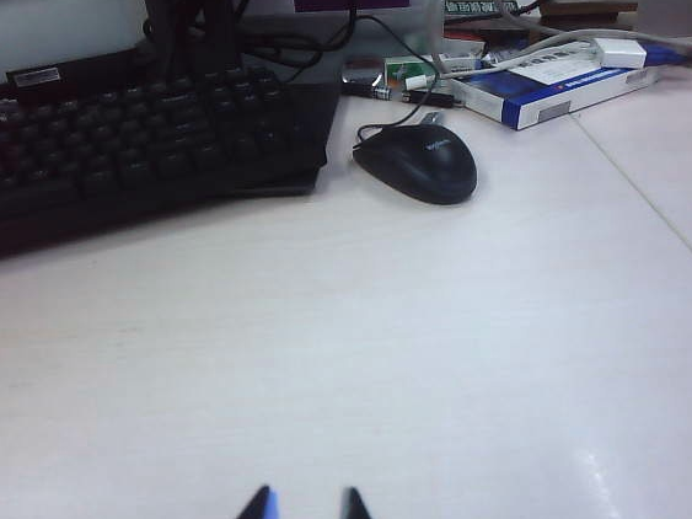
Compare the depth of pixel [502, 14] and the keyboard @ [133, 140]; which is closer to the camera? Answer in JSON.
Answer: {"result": "keyboard @ [133, 140]"}
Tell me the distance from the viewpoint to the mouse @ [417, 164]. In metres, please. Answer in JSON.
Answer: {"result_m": 0.391}
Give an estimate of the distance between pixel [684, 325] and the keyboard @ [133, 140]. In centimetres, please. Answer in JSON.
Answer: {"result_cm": 36.1}
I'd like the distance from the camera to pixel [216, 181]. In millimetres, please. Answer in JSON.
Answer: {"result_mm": 387}
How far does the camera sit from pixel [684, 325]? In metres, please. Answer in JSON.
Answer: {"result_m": 0.286}
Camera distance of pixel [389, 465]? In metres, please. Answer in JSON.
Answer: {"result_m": 0.234}
